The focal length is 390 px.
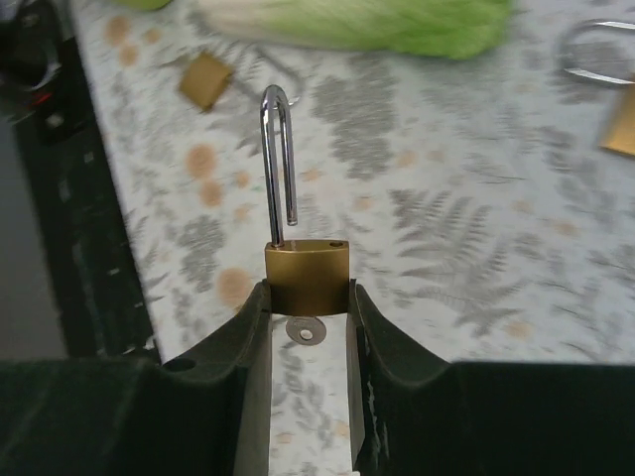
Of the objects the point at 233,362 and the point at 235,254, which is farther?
the point at 235,254

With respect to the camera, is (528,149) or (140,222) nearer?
(528,149)

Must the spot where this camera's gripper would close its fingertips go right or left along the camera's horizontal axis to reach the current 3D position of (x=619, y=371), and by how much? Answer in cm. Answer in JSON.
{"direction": "right", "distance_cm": 2.8}

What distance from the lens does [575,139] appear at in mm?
335

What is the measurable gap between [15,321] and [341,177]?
18.21 inches

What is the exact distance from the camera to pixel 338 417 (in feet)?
1.234

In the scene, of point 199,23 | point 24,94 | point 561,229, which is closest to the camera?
point 561,229

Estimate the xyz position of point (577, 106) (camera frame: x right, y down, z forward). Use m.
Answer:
(0.227, -0.118, 0.336)

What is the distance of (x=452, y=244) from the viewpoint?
0.358 meters

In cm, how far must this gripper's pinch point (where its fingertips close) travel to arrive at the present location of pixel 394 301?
23.5

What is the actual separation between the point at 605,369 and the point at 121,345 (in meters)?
0.502

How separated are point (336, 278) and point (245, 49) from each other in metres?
0.380

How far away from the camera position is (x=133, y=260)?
456mm

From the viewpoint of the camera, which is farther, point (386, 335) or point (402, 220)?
point (402, 220)

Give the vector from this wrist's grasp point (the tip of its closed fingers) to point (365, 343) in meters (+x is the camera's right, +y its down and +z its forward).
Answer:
(0.012, 0.004, -0.060)

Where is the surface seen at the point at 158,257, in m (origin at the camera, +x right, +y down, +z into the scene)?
(-0.182, 0.017, 0.444)

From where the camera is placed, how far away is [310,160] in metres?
0.401

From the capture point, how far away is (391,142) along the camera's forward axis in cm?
37.9

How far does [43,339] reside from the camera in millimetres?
485

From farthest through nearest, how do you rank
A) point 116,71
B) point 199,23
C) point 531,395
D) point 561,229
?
1. point 116,71
2. point 199,23
3. point 561,229
4. point 531,395

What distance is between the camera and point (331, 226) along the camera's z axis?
390 mm

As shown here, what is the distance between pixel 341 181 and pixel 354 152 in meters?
0.032

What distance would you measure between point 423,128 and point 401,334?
1.038 ft

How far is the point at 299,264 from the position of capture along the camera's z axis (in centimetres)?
13.5

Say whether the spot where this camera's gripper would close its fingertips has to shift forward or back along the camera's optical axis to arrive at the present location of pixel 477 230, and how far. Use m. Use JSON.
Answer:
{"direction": "forward", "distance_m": 0.203}

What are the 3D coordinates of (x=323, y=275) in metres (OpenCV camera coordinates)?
(0.002, 0.011, 0.137)

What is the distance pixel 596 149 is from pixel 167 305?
1.470 ft
